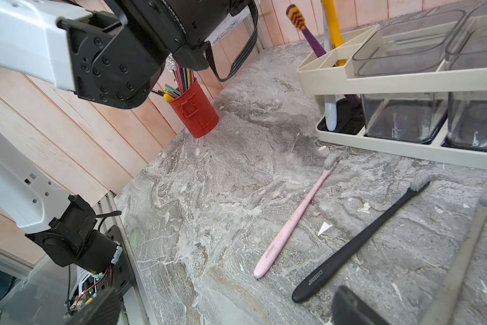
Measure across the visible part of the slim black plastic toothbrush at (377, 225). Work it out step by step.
True span ≈ 18.8 cm
Opposite edges: (293, 301), (432, 176)
Apparent span = √((432 − 293)² + (301 − 176)²) = 187 px
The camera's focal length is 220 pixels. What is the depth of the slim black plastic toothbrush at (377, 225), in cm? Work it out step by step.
Distance from the camera = focal length × true span / apparent span = 220 × 18.8 / 187 = 22.1 cm
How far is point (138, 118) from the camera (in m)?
0.70
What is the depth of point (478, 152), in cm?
21.2
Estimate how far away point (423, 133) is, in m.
0.24
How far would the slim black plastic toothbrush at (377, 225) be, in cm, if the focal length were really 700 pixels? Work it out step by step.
Distance from the camera = focal length × true span / apparent span = 700 × 18.8 / 187 = 70.4 cm
